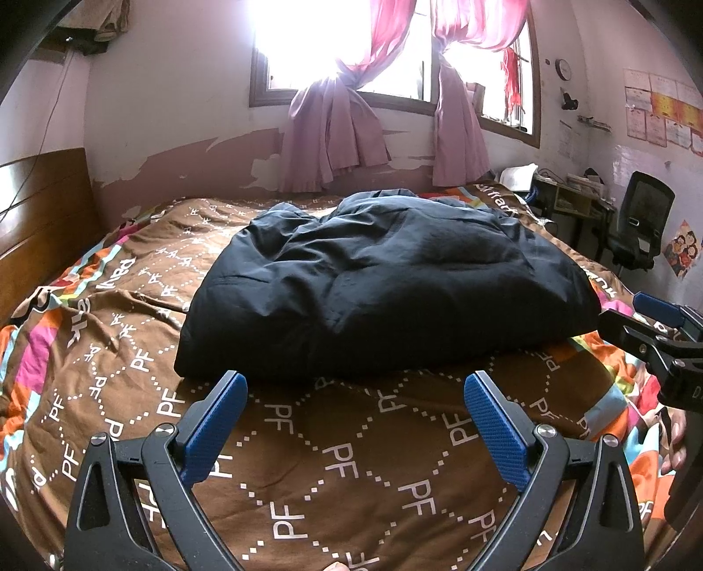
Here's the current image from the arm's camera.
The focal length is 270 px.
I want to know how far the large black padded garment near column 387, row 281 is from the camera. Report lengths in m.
0.232 m, roughly.
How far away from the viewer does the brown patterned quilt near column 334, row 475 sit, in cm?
The brown patterned quilt near column 334, row 475 sits about 17.5 cm away.
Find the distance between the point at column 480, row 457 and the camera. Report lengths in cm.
17.4 cm.
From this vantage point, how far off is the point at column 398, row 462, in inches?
It's 7.1 in away.
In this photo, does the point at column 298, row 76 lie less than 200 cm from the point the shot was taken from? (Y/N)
Y
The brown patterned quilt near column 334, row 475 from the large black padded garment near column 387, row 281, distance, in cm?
approx 16.9 cm
